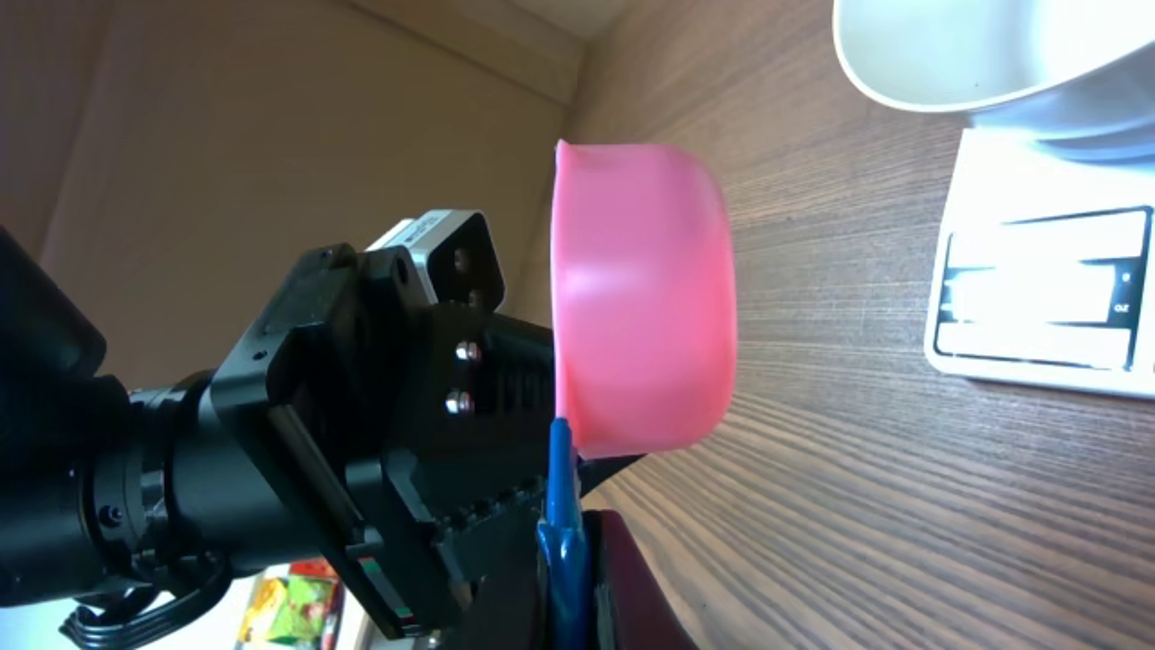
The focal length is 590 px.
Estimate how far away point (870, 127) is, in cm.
34.2
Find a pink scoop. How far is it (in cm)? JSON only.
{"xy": [643, 255], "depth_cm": 10.9}
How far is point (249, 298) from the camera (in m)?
0.78
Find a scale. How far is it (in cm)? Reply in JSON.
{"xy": [1040, 322], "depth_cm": 21.4}
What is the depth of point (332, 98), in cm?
80.4
